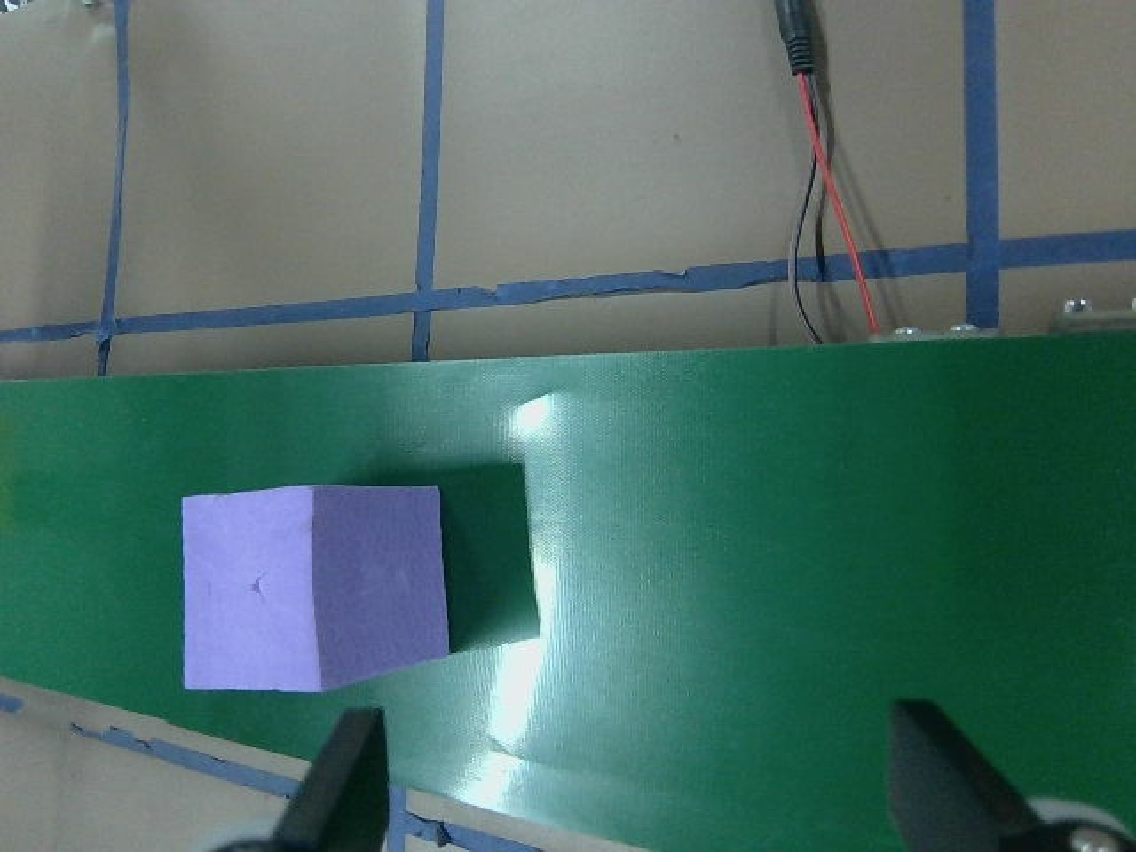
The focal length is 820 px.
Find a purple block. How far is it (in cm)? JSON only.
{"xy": [313, 581], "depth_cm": 24.7}
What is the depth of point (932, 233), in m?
0.290
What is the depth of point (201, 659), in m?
0.266
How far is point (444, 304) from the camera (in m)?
0.389
